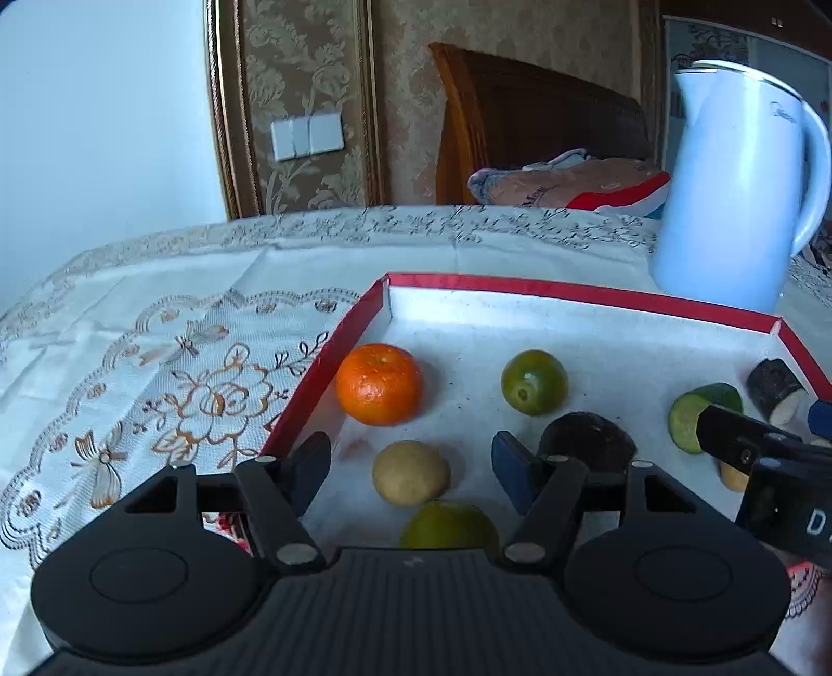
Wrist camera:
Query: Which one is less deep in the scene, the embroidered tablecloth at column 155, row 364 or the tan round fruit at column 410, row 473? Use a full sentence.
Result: Looking at the embroidered tablecloth at column 155, row 364 and the tan round fruit at column 410, row 473, what sits nearer the lens is the tan round fruit.
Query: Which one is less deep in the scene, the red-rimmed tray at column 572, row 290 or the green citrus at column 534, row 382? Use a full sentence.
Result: Looking at the red-rimmed tray at column 572, row 290 and the green citrus at column 534, row 382, what sits nearer the lens is the green citrus.
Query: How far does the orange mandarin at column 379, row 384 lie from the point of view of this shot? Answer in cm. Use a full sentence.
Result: From where the picture was taken, the orange mandarin at column 379, row 384 is about 17.2 cm away.
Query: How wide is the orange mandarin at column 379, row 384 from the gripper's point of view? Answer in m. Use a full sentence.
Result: The width of the orange mandarin at column 379, row 384 is 0.041 m.
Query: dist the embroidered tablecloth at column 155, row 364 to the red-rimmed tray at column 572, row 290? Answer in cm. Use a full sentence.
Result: The real-world distance between the embroidered tablecloth at column 155, row 364 and the red-rimmed tray at column 572, row 290 is approximately 29.4 cm.
